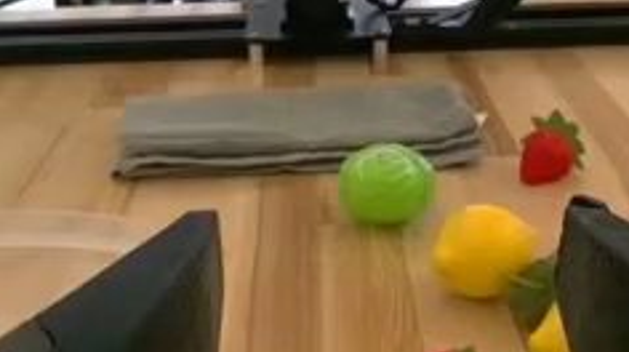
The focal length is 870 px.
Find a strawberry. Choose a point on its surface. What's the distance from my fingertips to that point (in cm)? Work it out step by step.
Where the fingertips would meet: at (384, 245), depth ≈ 11.0 cm
Strawberry: at (553, 148), depth ≈ 51.4 cm
Ahead = object depth − fingertip depth = 51.4 − 11.0 = 40.4 cm
Right of the fingertips ≈ 13.8 cm
Down from the fingertips ≈ 1.3 cm
Straight-line distance = √(ahead² + right² + down²) = √(40.4² + 13.8² + 1.3²) = 42.7 cm
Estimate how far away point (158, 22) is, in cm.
81.0
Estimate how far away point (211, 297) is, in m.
0.097
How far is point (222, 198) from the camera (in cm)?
51.6
